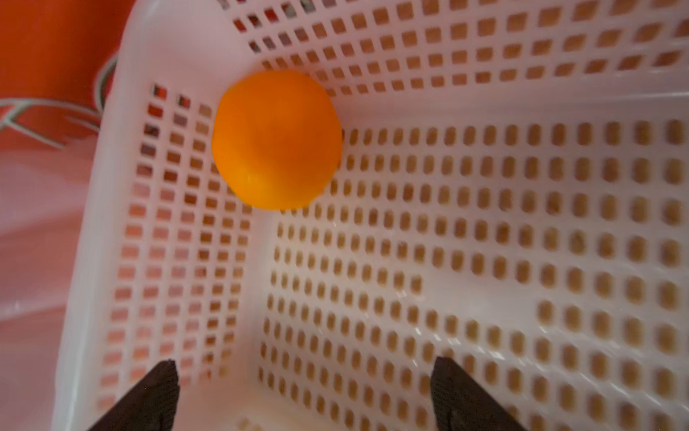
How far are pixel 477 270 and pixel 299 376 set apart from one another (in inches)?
4.79

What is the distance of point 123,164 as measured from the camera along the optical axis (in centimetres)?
13.7

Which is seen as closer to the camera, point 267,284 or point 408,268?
point 408,268

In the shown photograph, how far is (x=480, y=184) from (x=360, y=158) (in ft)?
0.225

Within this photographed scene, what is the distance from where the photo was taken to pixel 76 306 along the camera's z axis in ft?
0.431

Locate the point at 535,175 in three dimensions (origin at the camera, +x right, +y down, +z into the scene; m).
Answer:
(0.091, -0.018, 0.158)

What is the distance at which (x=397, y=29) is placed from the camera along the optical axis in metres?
0.138

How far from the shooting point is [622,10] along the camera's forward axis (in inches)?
4.83

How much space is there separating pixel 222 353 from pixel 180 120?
140 mm

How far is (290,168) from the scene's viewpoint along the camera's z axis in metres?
0.141

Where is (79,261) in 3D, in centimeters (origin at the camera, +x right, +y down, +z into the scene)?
(-13.1, 2.2, 13.3)

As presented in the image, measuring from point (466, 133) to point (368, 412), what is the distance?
6.02 inches

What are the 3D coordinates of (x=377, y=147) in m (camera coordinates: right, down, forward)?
(0.019, -0.039, 0.188)

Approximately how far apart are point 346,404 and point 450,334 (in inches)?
2.79

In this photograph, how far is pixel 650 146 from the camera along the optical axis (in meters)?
0.144

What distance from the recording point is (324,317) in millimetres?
189

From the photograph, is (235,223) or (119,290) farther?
(235,223)

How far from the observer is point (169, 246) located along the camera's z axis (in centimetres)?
15.3

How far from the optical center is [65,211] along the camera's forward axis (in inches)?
6.64

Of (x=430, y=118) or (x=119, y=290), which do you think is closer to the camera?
(x=119, y=290)

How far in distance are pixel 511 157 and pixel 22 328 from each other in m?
0.262
